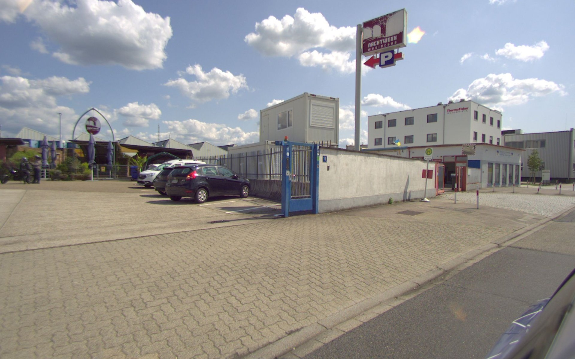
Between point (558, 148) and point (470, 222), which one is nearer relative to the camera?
point (470, 222)

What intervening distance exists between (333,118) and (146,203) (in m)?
11.2

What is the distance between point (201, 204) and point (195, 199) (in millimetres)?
287

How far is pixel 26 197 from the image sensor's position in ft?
38.1

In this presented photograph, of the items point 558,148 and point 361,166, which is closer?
point 361,166

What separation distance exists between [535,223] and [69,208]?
593 inches

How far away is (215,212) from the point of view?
9096mm

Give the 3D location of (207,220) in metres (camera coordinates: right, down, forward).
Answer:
(-1.96, 1.11, 7.66)

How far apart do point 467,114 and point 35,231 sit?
5939cm

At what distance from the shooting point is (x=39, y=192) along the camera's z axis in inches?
548

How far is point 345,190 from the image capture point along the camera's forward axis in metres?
9.91

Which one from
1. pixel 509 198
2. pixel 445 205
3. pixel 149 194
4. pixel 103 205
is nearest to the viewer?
pixel 103 205

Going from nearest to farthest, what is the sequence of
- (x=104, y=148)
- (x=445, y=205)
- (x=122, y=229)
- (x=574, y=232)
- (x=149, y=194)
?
(x=122, y=229) < (x=574, y=232) < (x=445, y=205) < (x=149, y=194) < (x=104, y=148)

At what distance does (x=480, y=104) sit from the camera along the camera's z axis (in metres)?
52.8

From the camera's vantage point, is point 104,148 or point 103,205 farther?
point 104,148

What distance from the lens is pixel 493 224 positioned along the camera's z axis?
29.3 feet

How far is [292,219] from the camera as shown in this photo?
25.9 ft

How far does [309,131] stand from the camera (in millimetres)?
16741

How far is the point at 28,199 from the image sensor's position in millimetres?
11034

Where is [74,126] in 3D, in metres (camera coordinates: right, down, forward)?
(-23.50, -5.35, 33.41)

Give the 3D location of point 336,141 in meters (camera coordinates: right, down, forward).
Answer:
(3.17, -1.99, 17.73)

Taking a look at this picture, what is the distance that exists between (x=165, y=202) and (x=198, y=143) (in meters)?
71.5

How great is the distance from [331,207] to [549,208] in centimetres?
1229
